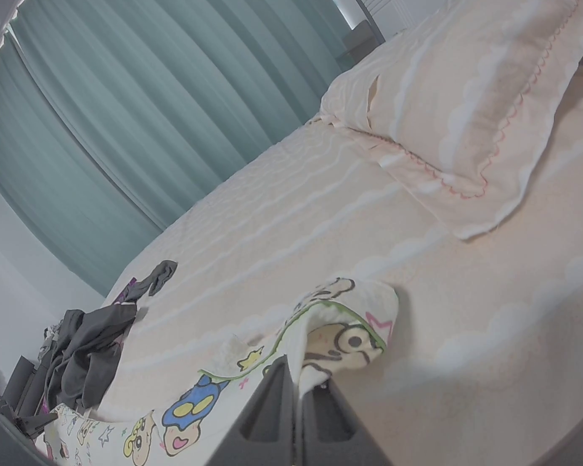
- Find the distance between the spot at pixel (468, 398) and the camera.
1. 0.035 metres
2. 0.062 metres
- 2. 0.062 metres
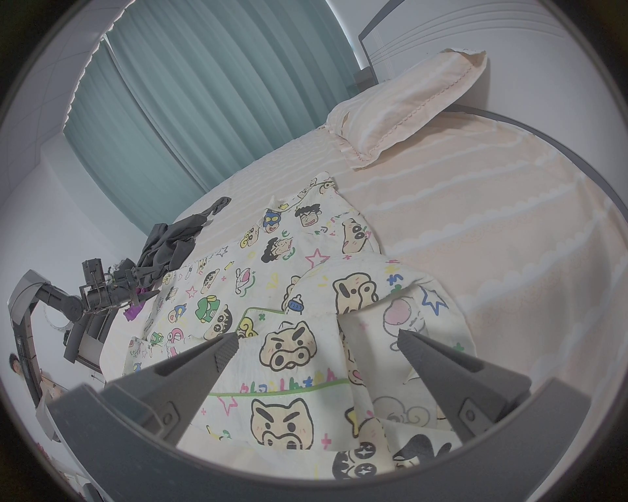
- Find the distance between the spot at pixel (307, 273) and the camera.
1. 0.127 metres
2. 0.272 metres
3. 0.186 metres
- 3. 0.186 metres
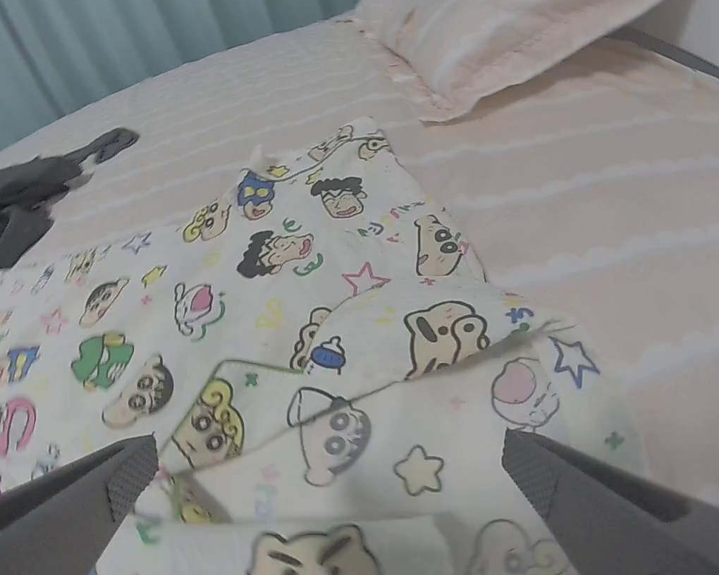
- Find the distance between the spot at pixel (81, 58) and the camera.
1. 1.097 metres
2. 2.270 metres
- 1. 1.097 metres
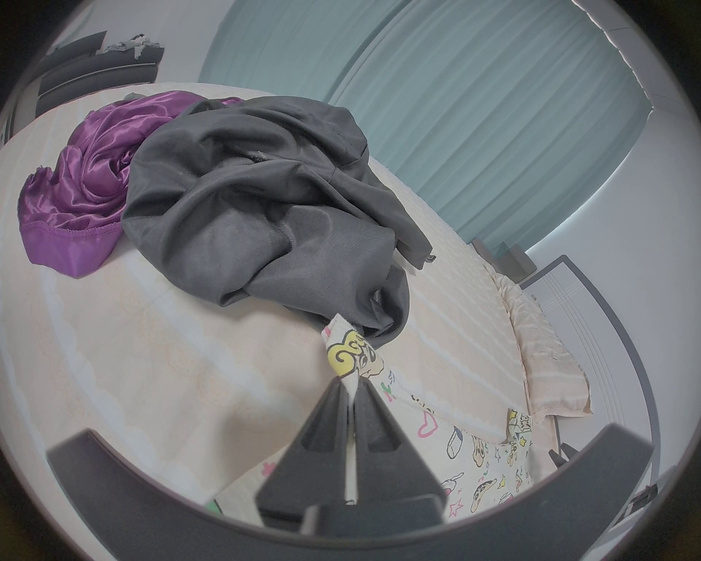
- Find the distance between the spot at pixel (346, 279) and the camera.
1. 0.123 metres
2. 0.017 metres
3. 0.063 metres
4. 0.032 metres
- 1. 0.123 metres
